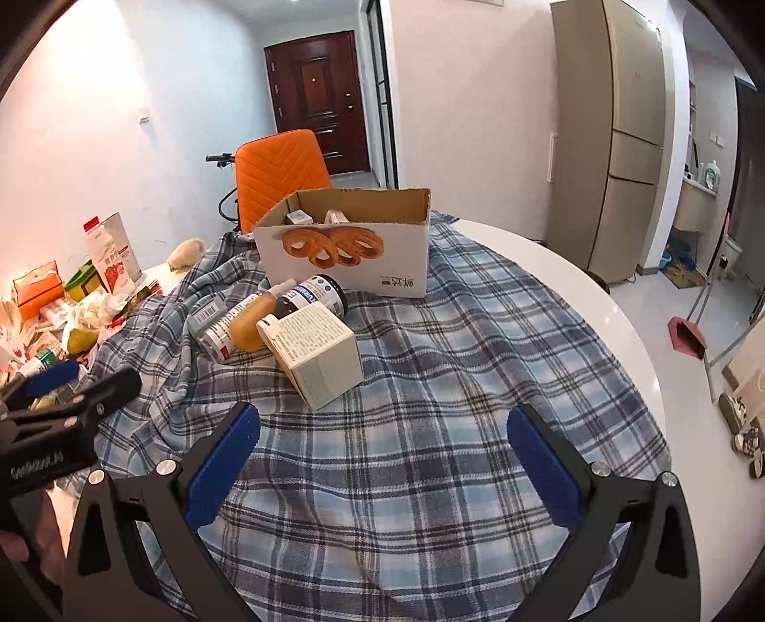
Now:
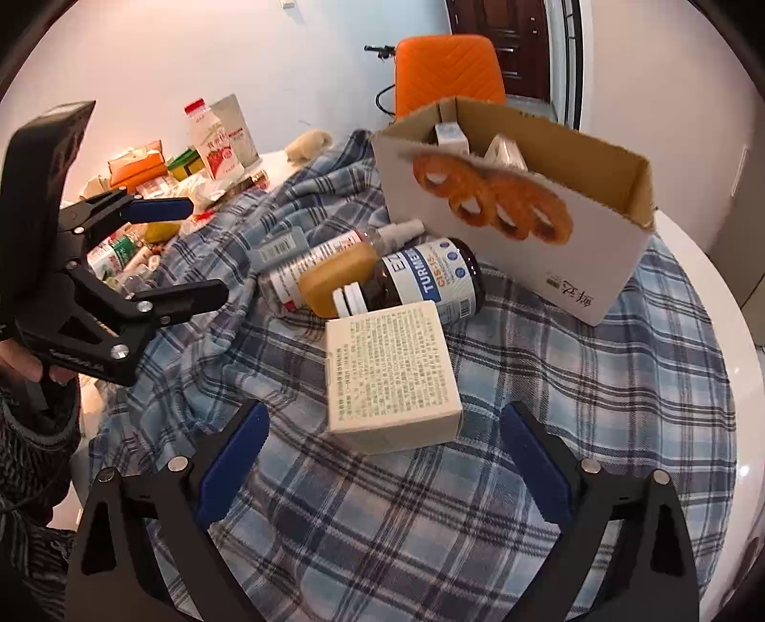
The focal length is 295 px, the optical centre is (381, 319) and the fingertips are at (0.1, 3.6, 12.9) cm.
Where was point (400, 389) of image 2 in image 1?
[318, 336]
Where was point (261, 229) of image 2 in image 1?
[177, 316]
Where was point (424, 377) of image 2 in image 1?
[328, 328]
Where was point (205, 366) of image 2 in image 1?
[171, 411]
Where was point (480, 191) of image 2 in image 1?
[326, 244]
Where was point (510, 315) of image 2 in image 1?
[366, 308]
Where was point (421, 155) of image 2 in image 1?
[286, 232]
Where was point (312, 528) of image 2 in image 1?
[302, 468]
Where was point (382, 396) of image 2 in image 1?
[310, 343]
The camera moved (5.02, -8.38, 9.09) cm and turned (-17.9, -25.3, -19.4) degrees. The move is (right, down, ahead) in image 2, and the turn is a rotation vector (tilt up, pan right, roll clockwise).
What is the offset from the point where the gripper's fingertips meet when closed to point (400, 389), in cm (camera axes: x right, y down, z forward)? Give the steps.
Match in image 1: (318, 336)
Lens distortion: small
With the camera's turn undone = (318, 336) rotated by (17.9, 25.3, 19.4) degrees = (463, 242)
Parallax in y = 242 − 389 = -147 px
Pixels from centre = 242 − 319 = -77 px
Depth = (focal length × move down − pixels from centre × move ahead) ÷ parallax = (295 × (-8.38) − (-77) × 9.09) ÷ (-147) = (-2472.1 − (-699.93)) ÷ (-147) = -1772.17 ÷ (-147) = 12.1 cm
Right of the camera = (x − centre x) × depth ÷ focal length = (400 − 381) × 12.1 ÷ 295 = 0.8 cm
Down from the camera = (y − centre y) × depth ÷ focal length = (389 − 319) × 12.1 ÷ 295 = 2.9 cm
Offset = (right, down, depth) − fingertips = (0.8, 2.9, 12.1) − (0.1, 3.6, 12.9) = (0.7, -0.7, -0.8) cm
Between the fingers? yes
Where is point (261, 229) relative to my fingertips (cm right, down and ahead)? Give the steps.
Match in image 1: (177, 316)
Lens distortion: too large to triangulate
Estimated depth ≈ 29.3 cm
Right of the camera ≈ -13.2 cm
Down from the camera ≈ -9.9 cm
Offset = (right, down, depth) − fingertips = (-13.2, -9.9, 29.3) − (0.1, 3.6, 12.9) = (-13.3, -13.5, 16.4) cm
Between the fingers? no
